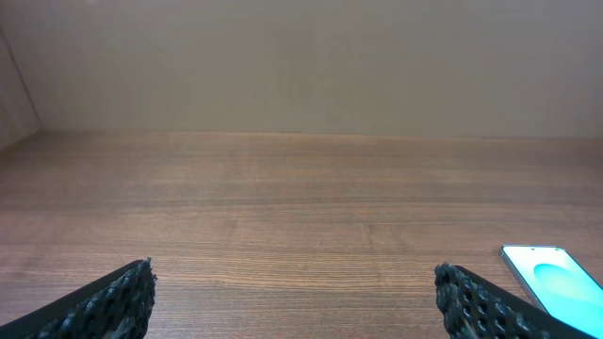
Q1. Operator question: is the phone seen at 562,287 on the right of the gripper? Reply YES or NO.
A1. YES

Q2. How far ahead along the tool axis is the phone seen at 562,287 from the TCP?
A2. around 14.6 centimetres

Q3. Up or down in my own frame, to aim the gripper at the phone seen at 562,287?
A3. down

